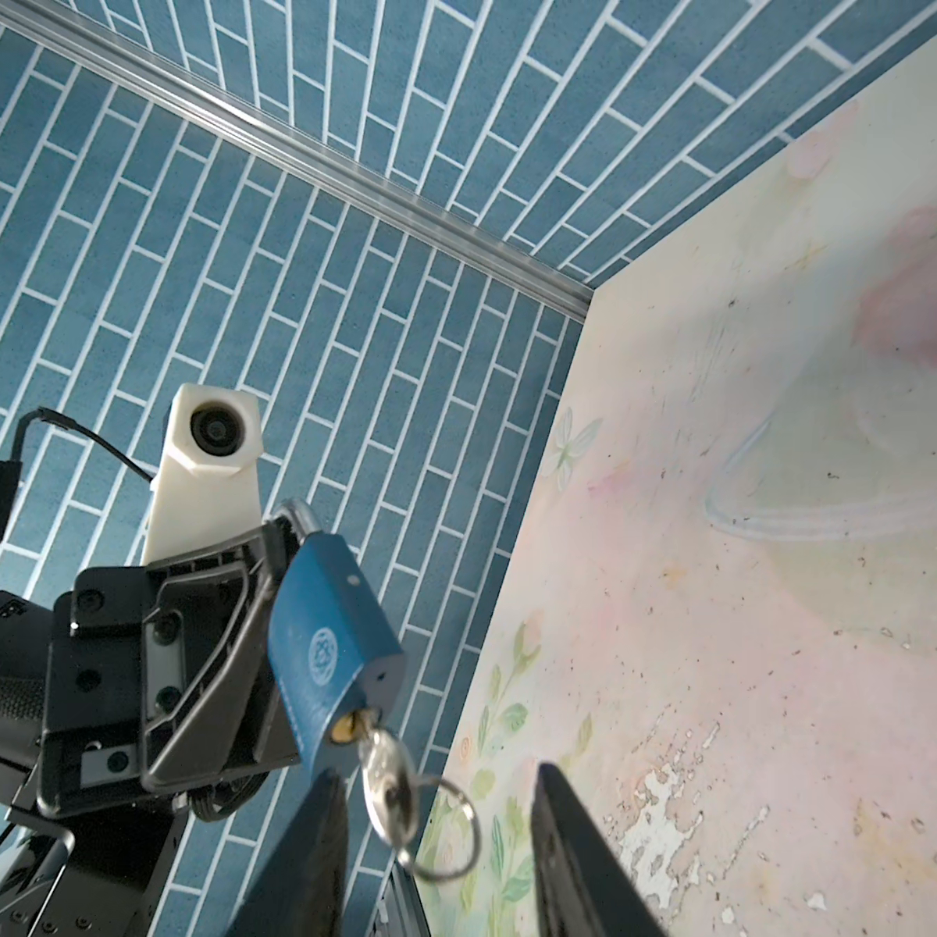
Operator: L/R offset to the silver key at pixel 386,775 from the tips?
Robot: 0.7 cm left
